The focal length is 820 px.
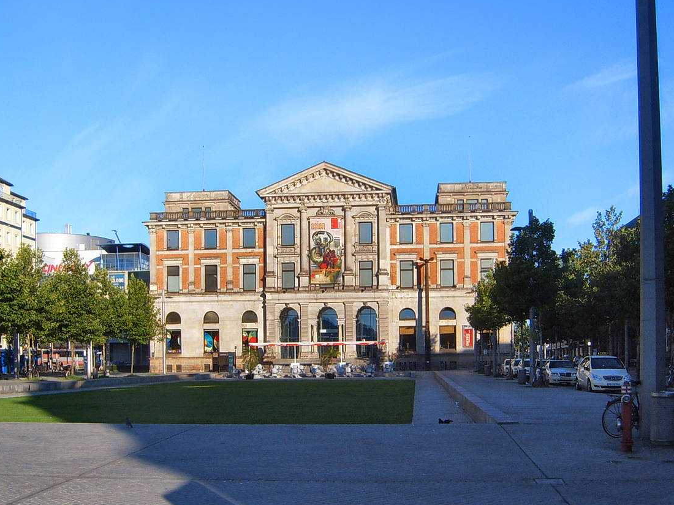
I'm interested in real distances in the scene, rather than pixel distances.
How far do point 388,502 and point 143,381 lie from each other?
47.0 metres

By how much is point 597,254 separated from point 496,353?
36.2 feet

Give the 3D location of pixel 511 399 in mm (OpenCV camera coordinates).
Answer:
(5349, 4499, 25023)

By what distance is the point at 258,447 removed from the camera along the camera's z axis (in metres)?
13.1

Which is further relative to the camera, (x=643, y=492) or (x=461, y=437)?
(x=461, y=437)

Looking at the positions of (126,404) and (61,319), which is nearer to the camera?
(126,404)

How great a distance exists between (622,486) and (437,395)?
23.0m

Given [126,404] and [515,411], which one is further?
[126,404]

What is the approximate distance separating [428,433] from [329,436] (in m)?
1.79

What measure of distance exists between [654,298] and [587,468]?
322 centimetres

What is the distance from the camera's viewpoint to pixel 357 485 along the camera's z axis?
9658mm

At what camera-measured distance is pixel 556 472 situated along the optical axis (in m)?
10.1

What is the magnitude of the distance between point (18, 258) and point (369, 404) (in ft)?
112

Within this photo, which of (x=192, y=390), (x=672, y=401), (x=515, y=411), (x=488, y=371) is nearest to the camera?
(x=672, y=401)

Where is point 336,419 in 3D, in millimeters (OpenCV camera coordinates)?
(-21, 3852, 18777)

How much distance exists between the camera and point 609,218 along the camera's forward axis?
1911 inches

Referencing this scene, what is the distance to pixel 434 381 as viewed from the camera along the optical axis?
2007 inches

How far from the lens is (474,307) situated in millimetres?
65763

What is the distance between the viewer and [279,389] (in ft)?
123

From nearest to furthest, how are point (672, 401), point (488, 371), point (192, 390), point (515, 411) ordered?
point (672, 401), point (515, 411), point (192, 390), point (488, 371)

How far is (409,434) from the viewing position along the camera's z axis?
1455 centimetres

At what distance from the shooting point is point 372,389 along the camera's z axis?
3763 centimetres

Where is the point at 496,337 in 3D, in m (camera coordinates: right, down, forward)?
(11.42, 6.10, 58.64)
